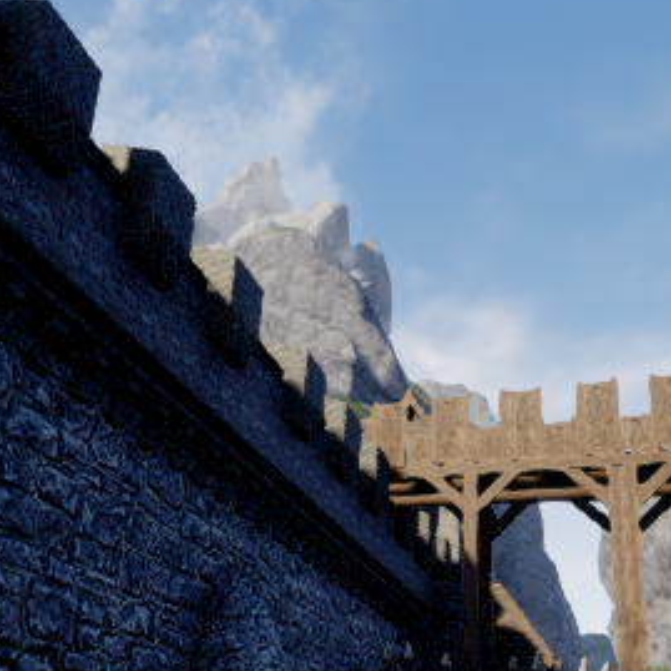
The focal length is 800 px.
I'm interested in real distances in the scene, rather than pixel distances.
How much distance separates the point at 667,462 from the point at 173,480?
14.5m

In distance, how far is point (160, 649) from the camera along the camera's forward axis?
13.1 meters

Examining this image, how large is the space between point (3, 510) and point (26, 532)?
546mm

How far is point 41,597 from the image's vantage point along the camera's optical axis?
1041 cm

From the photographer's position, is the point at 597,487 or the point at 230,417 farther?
the point at 597,487

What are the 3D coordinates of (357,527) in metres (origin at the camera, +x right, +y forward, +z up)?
(0.62, 23.12, -5.68)

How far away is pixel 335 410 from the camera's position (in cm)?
2175

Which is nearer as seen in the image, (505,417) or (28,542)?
(28,542)

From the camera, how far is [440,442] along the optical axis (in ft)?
81.7

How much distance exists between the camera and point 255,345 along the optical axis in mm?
16519

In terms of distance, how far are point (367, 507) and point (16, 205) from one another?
15.8m

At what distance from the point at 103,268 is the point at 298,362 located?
7.54 m

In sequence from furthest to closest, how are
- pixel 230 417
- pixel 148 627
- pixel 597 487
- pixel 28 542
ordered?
pixel 597 487, pixel 230 417, pixel 148 627, pixel 28 542

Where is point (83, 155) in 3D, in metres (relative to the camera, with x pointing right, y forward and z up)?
(-3.85, 12.31, 2.65)

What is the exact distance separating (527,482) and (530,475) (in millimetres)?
239

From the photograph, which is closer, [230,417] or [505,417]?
[230,417]

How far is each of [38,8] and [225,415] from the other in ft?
25.3

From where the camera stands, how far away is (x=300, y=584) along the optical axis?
1967 centimetres

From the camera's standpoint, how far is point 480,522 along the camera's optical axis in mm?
26030

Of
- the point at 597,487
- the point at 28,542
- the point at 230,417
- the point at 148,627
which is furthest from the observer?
the point at 597,487

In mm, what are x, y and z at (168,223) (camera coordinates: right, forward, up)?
(-2830, 13540, 1796)

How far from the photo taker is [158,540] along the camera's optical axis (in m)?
13.6

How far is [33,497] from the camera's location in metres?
10.6
